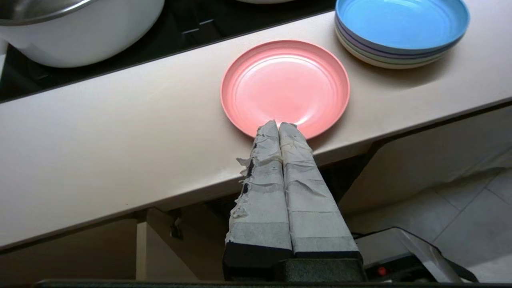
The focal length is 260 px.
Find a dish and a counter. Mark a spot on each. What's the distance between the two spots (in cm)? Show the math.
Dish: pixel (285, 85), depth ≈ 43.9 cm
Counter: pixel (119, 131), depth ≈ 43.5 cm
Offset across the image ≈ 28.9 cm
Depth offset = 43.9 − 43.5 = 0.4 cm
Distance = √(offset across the image² + depth offset²) = √(28.9² + 0.4²) = 28.9 cm
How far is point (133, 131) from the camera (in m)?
0.43
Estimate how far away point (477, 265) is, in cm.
109.3
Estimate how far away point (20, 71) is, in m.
0.52
